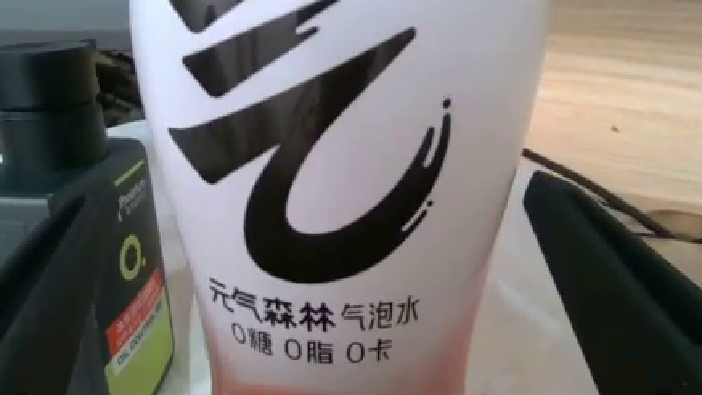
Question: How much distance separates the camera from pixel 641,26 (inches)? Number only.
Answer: 13.2

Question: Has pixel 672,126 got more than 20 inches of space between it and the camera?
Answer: no

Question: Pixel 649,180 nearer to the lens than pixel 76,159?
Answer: no

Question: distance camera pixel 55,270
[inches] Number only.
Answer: 3.3

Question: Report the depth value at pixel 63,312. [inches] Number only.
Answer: 3.4

